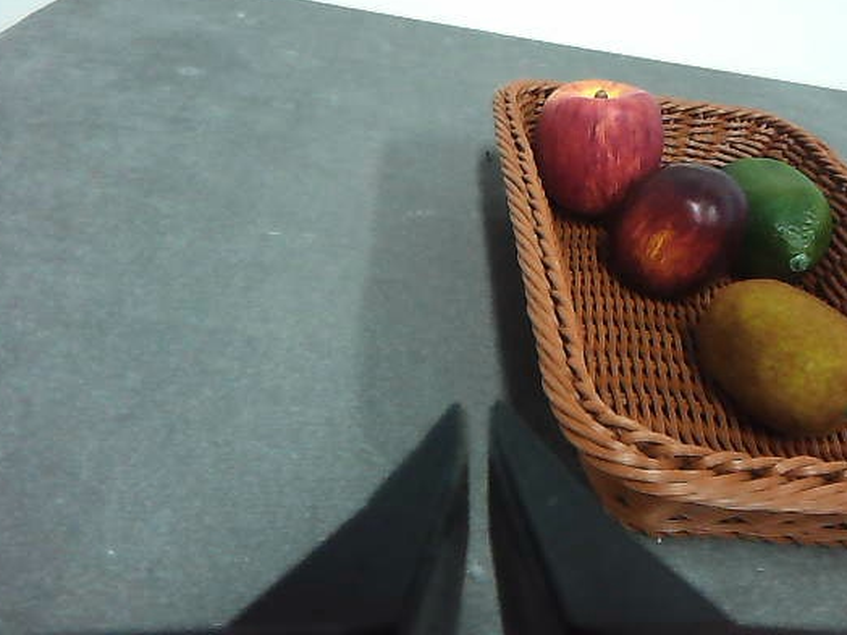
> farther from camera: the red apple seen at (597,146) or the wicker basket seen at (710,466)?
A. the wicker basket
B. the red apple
B. the red apple
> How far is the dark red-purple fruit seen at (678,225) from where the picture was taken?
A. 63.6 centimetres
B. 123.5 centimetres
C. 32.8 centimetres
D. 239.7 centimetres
C. 32.8 centimetres
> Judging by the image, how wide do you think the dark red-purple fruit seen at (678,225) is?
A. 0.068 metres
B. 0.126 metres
A. 0.068 metres
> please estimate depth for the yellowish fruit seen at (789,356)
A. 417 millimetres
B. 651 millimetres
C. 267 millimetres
C. 267 millimetres
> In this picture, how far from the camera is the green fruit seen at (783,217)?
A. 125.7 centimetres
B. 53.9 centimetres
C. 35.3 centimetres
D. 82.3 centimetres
C. 35.3 centimetres
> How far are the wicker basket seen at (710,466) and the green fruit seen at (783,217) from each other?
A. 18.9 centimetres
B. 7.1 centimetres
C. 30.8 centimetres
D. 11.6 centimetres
A. 18.9 centimetres
